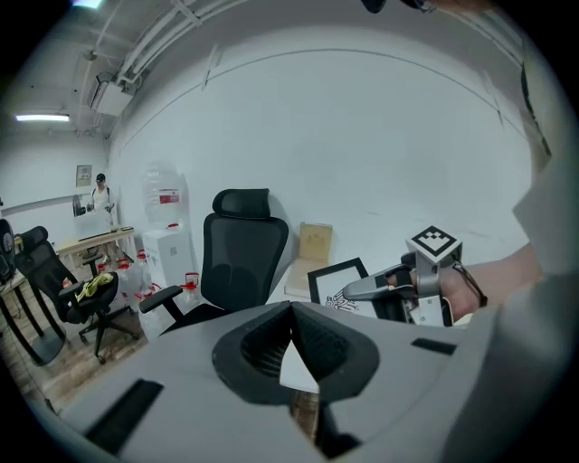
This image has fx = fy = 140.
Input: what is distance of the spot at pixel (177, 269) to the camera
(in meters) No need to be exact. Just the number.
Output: 0.90
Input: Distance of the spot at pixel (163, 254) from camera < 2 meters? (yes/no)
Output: yes
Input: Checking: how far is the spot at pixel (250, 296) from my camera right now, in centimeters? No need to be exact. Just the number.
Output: 69
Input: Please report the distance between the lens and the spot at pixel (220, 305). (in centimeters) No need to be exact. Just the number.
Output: 73
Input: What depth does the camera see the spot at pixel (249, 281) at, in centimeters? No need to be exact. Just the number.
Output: 69
